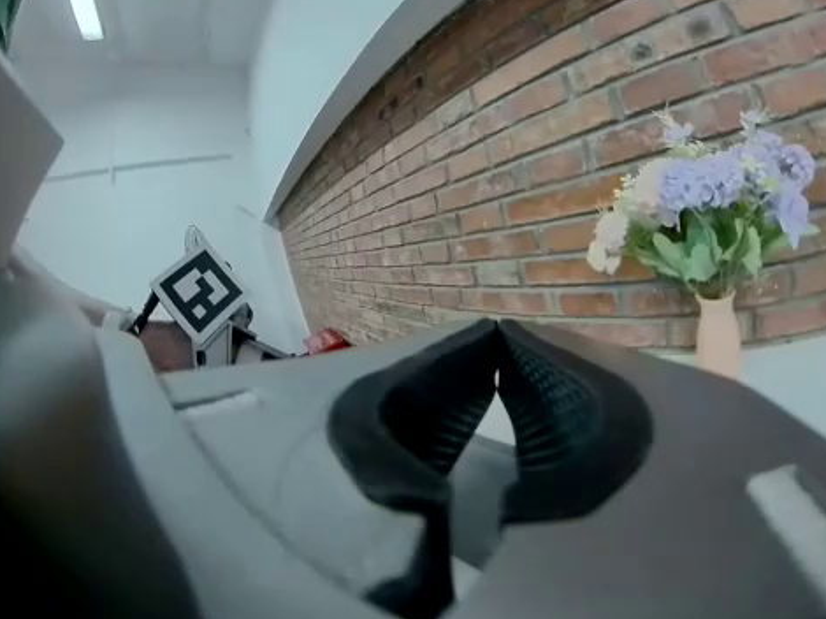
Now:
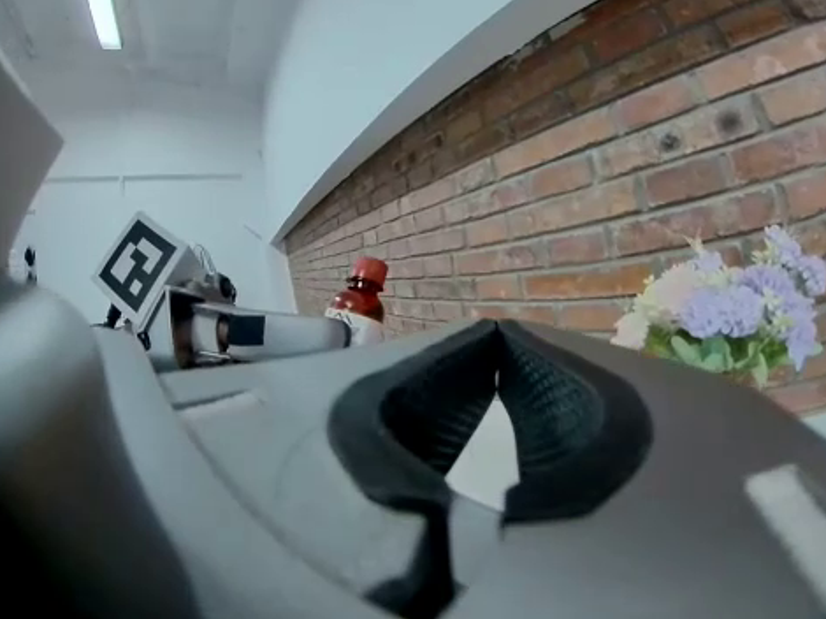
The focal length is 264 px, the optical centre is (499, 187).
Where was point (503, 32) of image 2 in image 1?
out of view
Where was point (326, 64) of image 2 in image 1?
[308, 22]
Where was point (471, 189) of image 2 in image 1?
[452, 123]
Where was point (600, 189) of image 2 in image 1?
[576, 103]
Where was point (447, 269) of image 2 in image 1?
[431, 209]
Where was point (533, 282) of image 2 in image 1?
[514, 206]
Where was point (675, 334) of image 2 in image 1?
[657, 232]
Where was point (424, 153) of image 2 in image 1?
[405, 97]
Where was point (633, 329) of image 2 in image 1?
[612, 228]
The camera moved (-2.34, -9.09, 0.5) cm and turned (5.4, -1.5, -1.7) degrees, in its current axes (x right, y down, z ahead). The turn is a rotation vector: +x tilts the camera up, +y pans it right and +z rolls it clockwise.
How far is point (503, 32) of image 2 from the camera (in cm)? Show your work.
Same point in image 1: out of view, so can't triangulate
Depth ≈ 37.4 cm
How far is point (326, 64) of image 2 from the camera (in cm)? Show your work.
Same point in image 1: (308, 22)
Lens distortion: too large to triangulate
Depth ≈ 75.6 cm
